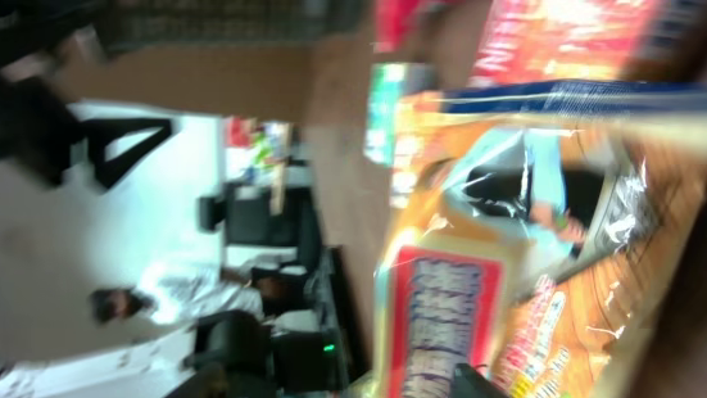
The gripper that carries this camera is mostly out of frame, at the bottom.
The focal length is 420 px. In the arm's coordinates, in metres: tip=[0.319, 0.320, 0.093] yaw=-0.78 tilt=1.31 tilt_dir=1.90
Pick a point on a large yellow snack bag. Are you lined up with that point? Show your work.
Large yellow snack bag: at (557, 172)
Going straight down, the gripper lands at: (681, 349)
Offset right in the image ≈ -0.012 m
Offset up in the image ≈ 0.053 m
Image right, in the arm's axes = (cos(yaw), sin(yaw)) = (cos(-0.78), sin(-0.78)) = (0.711, -0.703)
Image up, in the arm's axes = (-sin(yaw), cos(yaw)) = (0.703, 0.711)
Move = offset right × image right + offset up × image up = -0.012 × (0.711, -0.703) + 0.053 × (0.703, 0.711) = (0.029, 0.046) m
Target = tip + move = (0.319, 0.320) + (0.029, 0.046) = (0.348, 0.366) m
Length of the move = √(0.029² + 0.046²) = 0.054 m
Lined up (within 0.02 m)? 0.054 ≥ 0.02, so no
